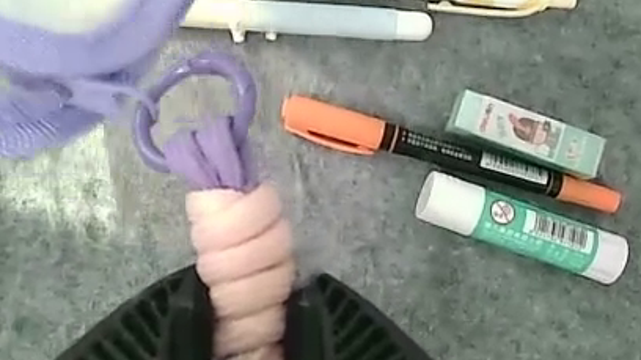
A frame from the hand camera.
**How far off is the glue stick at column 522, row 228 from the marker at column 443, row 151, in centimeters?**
roughly 4.1 centimeters

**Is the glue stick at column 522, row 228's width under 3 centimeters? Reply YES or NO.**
YES

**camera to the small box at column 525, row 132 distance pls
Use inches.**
Close to 10.7 inches.

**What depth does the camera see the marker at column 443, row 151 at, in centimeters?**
27.7 centimeters or so.

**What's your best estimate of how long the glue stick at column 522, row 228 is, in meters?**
I'd put the glue stick at column 522, row 228 at 0.083 meters.

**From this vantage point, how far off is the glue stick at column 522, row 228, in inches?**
10.6 inches from the camera.

